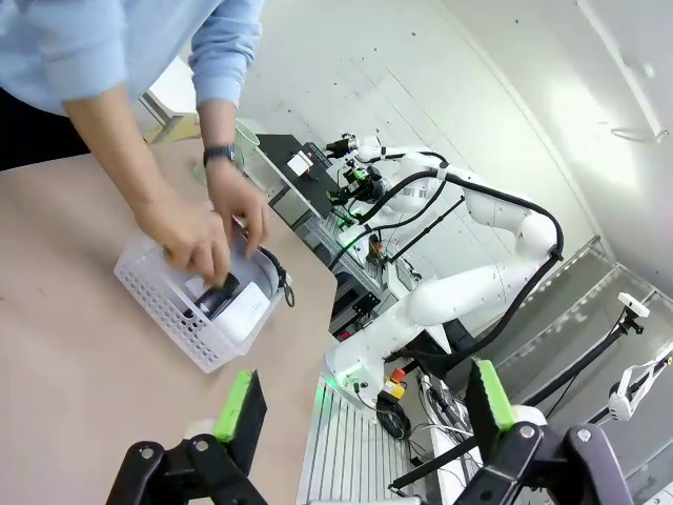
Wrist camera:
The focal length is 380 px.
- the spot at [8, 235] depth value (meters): 0.330
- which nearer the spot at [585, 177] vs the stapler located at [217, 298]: stapler located at [217, 298]
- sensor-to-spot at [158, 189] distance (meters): 0.378
